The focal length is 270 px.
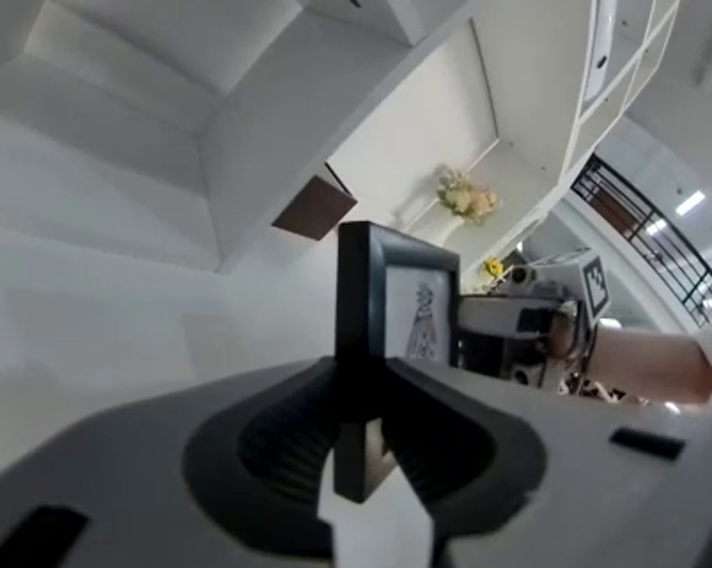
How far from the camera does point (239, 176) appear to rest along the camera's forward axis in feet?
0.75

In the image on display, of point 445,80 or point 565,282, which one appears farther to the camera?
point 445,80

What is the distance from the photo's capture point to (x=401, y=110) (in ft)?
1.50

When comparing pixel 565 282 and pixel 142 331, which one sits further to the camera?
pixel 565 282

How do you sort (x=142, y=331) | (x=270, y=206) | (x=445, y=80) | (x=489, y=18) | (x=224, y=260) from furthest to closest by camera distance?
1. (x=445, y=80)
2. (x=489, y=18)
3. (x=224, y=260)
4. (x=270, y=206)
5. (x=142, y=331)

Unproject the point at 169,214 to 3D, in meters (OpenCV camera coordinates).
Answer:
(-0.171, -0.056, 0.210)

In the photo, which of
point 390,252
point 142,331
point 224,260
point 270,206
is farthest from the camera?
point 224,260

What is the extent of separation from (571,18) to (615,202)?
16.916 ft

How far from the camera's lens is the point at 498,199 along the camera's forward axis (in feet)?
2.23

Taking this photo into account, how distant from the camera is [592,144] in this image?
0.55 metres

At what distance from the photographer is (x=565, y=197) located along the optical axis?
3.43 metres

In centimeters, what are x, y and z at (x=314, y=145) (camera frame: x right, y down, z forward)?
(-3.2, -10.0, 17.8)

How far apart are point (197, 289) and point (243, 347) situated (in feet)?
0.20

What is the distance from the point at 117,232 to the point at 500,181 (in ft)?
2.87

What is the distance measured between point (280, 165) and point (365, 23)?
0.14m

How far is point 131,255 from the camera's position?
0.17 m

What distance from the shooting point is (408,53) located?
0.14m

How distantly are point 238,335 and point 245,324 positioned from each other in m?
0.01

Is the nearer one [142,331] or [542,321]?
[142,331]

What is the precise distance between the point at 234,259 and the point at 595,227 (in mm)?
4871

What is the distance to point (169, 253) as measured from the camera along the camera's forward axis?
194mm

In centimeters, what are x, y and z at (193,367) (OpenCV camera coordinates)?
(-10.6, 5.8, 16.4)

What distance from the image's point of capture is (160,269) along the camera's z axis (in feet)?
0.60
